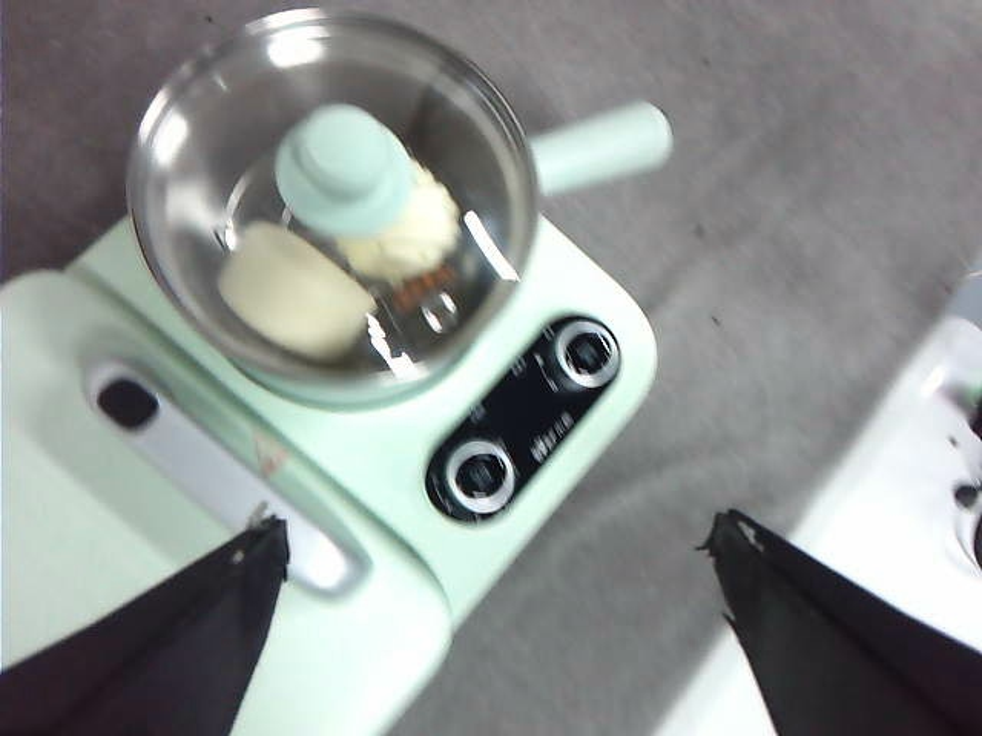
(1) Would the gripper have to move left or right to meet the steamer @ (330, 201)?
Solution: Left
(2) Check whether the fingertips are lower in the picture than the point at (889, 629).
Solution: No
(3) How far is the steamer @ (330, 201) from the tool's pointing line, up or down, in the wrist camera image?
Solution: Up by 40 millimetres
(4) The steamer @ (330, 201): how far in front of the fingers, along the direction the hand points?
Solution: 148 millimetres
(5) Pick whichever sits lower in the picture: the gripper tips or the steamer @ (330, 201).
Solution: The gripper tips
